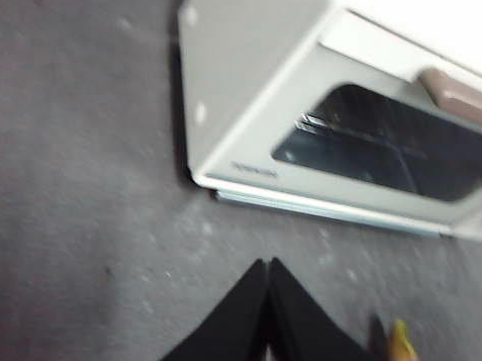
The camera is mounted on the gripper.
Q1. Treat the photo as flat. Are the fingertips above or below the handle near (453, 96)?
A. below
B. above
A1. A.

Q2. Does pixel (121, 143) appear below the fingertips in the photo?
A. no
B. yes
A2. A.

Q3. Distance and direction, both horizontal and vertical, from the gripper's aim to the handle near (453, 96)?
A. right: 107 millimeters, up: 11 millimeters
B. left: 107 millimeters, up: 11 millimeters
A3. A.

